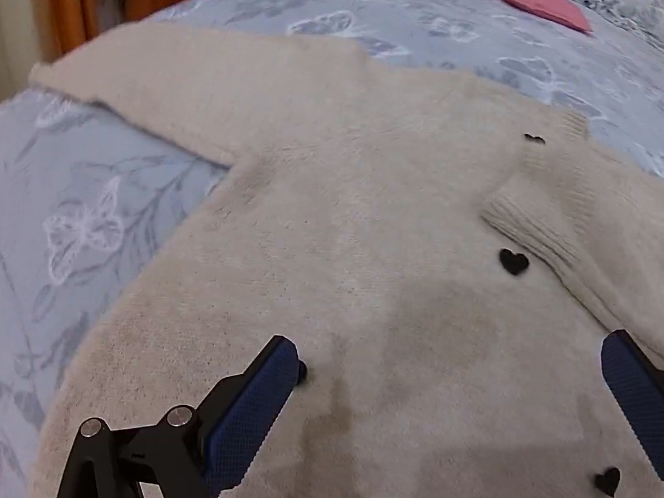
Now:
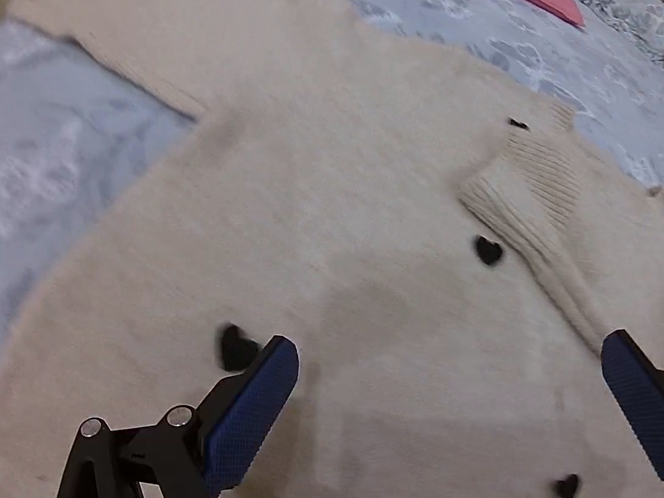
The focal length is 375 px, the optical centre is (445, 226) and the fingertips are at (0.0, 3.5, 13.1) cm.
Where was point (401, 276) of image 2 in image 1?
[431, 292]
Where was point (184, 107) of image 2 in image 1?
[215, 157]
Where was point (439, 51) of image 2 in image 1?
[448, 77]
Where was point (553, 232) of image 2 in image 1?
[574, 238]
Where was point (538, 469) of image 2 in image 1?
[575, 463]
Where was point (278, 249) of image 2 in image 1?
[314, 277]
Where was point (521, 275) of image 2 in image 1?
[547, 281]
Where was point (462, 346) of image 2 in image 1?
[493, 352]
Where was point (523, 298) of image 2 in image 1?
[550, 303]
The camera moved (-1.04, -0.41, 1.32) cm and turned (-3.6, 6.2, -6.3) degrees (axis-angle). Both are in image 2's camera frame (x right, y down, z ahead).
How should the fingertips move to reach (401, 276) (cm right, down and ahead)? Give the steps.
Match in image 1: (431, 292)
Lens distortion: small
Without the rotation = (431, 292) rotated by (3.6, -6.2, 6.3) degrees = (384, 264)
Disparity in x = 384 − 401 = -17 px
Pixels from centre = 384 − 445 = -61 px
Depth = (focal length × move right − pixels from centre × move ahead) ÷ disparity = (375 × (-1.04) − (-61) × 1.32) ÷ (-17) = (-390 − (-80.52)) ÷ (-17) = -309.48 ÷ (-17) = 18.2 cm
Right of the camera = (x − centre x) × depth ÷ focal length = (401 − 445) × 18.2 ÷ 375 = -2.1 cm
Down from the camera = (y − centre y) × depth ÷ focal length = (276 − 226) × 18.2 ÷ 375 = 2.4 cm
From the fingertips = (right, down, depth) − fingertips = (-2.1, 2.4, 18.2) − (0.0, 3.5, 13.1) = (-2.1, -1.1, 5.1) cm
If I closed now, would that point be between the fingertips? no
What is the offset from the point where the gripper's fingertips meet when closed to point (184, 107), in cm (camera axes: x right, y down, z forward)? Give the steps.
Match in image 1: (215, 157)
Lens distortion: too large to triangulate
Estimated depth ≈ 17.0 cm
Right of the camera ≈ -15.0 cm
Down from the camera ≈ -6.9 cm
From the fingertips = (right, down, depth) − fingertips = (-15.0, -6.9, 17.0) − (0.0, 3.5, 13.1) = (-15.0, -10.4, 3.9) cm
If I closed now, would that point be between the fingertips? no
